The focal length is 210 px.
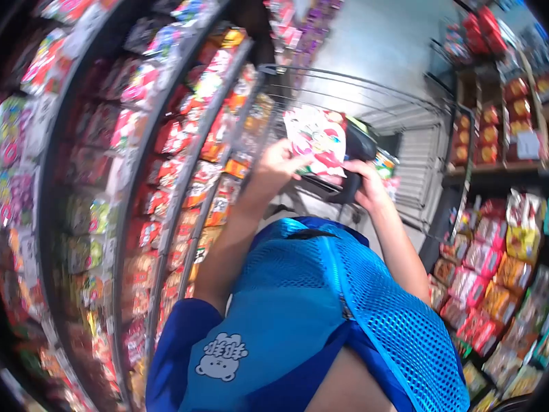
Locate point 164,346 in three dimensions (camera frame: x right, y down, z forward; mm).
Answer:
(-146, 188, 204)

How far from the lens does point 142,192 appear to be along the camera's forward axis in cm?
56.0

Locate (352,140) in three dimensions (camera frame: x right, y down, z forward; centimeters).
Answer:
(14.4, -12.1, 35.7)

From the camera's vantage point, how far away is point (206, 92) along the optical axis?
0.58 meters

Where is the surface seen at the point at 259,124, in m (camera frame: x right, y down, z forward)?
(-0.088, -0.471, 1.145)

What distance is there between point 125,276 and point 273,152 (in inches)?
25.09

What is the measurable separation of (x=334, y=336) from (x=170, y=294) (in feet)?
3.21

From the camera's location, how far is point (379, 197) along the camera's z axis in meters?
0.36

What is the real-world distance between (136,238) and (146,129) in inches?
14.64

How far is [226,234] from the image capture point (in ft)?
1.15

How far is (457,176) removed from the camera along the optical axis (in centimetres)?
106.4

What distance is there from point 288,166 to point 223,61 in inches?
20.55

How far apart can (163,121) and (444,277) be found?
5.606 feet

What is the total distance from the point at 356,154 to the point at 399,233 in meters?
0.17

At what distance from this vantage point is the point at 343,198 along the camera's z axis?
1.390ft

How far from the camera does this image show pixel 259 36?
0.61m

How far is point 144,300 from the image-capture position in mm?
679

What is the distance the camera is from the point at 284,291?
0.25 meters
